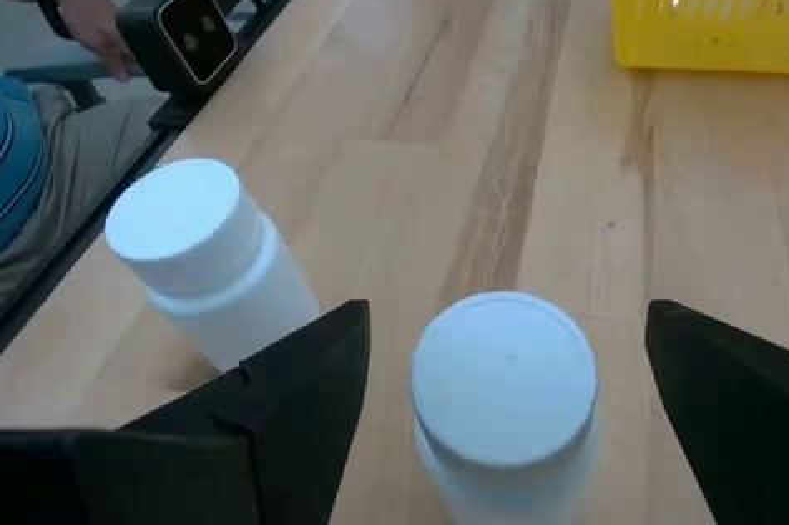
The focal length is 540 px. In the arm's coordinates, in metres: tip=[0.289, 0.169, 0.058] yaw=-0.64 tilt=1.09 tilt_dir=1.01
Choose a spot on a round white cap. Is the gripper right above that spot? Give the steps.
Round white cap: at (505, 382)
Spot straight below the gripper: (506, 320)
Offset right in the picture ≈ -0.001 m
Offset up in the picture ≈ -0.013 m
Picture right, in the arm's axes = (cos(yaw), sin(yaw)) = (cos(-0.64), sin(-0.64)) = (0.802, -0.597)
Picture up, in the arm's axes = (-sin(yaw), cos(yaw)) = (0.597, 0.802)
Move = offset right × picture right + offset up × picture up = -0.001 × (0.802, -0.597) + (-0.013) × (0.597, 0.802) = (-0.009, -0.010) m
New position = tip + move = (0.289, 0.169) + (-0.009, -0.010) = (0.280, 0.159) m
Length of the move = √((-0.009)² + (-0.010)²) = 0.013 m
Lined up (within 0.02 m)? 0.013 < 0.02, so yes
